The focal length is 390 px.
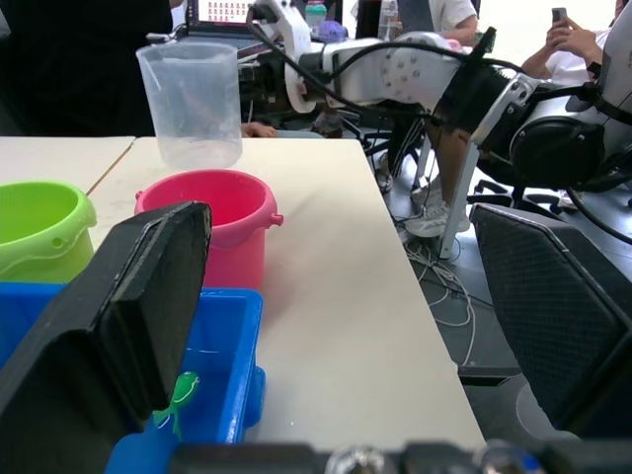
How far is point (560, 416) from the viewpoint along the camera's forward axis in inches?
2.62

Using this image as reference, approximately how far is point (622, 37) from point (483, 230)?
0.26 meters

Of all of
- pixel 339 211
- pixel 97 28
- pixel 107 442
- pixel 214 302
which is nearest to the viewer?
pixel 107 442

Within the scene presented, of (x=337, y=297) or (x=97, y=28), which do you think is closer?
(x=337, y=297)

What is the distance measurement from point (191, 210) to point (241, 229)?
8.01 inches

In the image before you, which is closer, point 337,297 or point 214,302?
point 214,302

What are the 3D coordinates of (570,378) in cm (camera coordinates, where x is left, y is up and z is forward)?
(-4.3, -2.5, 6.4)

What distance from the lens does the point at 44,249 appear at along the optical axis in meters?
0.27

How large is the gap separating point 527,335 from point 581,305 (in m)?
0.02

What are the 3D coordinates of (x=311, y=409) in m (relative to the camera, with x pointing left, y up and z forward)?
(0.001, -0.122, 0.265)

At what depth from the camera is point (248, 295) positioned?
235 millimetres

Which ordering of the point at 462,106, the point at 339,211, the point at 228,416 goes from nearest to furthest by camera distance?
1. the point at 228,416
2. the point at 462,106
3. the point at 339,211

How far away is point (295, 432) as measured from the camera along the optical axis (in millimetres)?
250

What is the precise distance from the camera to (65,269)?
28.8cm

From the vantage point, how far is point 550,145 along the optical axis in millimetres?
296

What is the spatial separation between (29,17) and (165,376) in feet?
3.44

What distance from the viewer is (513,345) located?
0.08 meters

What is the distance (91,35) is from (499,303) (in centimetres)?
100.0

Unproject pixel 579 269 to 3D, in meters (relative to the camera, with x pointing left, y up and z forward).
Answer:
(-0.044, -0.006, 0.063)

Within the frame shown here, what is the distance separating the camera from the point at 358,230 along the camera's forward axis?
45.6 centimetres

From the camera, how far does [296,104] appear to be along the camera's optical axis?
1.313 feet
